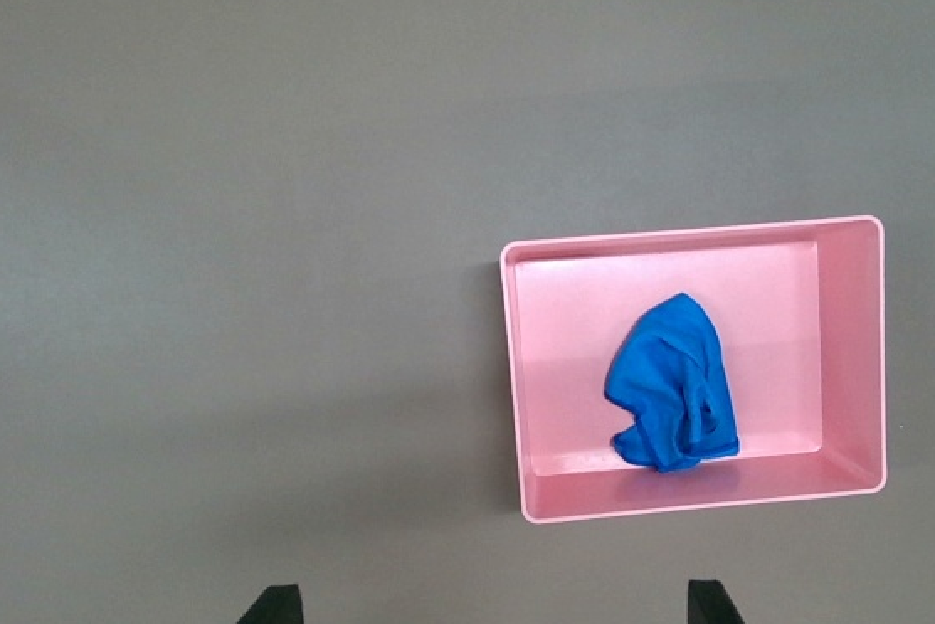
> Judging from the image, how far is the blue rag seen at [666, 372] from the pink bin seen at [791, 291] (centimeters)? Round it. Tell me briefly.
Straight line: 15 cm.
> Exceeds 6.5 cm in width: the blue rag? Return a boolean.
True
> How far from the camera would you say the pink bin is (centimeters)? Round it. Answer in a sentence.
The camera is 64 cm from the pink bin.
